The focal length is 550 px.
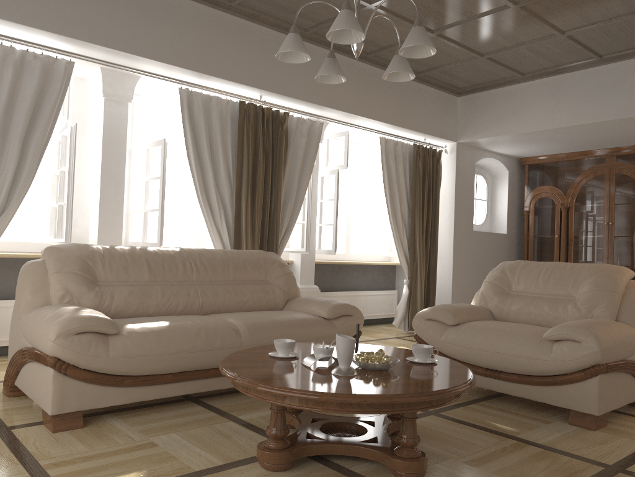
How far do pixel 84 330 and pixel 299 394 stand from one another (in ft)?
4.15

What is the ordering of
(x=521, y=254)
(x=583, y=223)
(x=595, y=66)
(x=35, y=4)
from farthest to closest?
(x=521, y=254), (x=583, y=223), (x=595, y=66), (x=35, y=4)

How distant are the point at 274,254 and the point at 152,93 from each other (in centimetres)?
199

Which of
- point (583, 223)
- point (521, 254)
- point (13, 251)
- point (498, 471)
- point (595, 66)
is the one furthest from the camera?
point (521, 254)

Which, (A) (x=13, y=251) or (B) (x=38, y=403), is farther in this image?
(A) (x=13, y=251)

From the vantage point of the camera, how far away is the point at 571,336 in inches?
120

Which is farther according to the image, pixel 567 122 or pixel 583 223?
pixel 583 223

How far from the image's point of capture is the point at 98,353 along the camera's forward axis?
2701 mm

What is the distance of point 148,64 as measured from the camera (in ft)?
14.0

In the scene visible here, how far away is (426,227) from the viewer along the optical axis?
21.5 ft

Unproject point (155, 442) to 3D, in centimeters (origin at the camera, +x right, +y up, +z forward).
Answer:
(-75, -94, 253)

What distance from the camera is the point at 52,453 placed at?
2355 millimetres

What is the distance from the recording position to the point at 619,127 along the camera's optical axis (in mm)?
5641

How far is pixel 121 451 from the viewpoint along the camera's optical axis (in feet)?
7.90

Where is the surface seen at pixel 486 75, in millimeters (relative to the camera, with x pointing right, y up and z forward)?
(1849, 1781, 6018)

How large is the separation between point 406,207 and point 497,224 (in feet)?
6.32

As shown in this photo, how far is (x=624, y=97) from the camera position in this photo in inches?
208

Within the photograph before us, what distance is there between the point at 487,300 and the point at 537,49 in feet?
8.76

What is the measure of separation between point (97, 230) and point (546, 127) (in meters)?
4.59

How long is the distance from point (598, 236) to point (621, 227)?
0.29 meters

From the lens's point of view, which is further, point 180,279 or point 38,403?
point 180,279

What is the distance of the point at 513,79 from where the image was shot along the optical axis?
6.07 meters

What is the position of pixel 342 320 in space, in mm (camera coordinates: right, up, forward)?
(175, -567, 3825)
